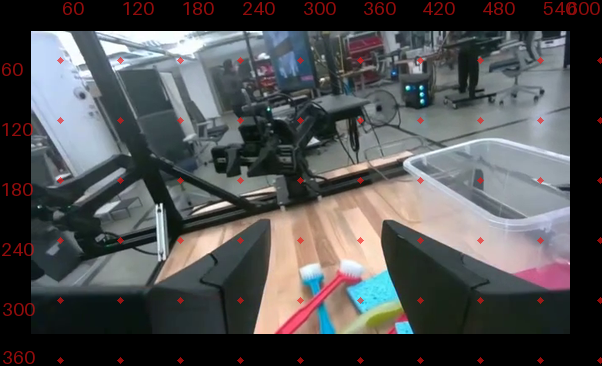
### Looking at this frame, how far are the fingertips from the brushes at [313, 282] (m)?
about 0.388 meters

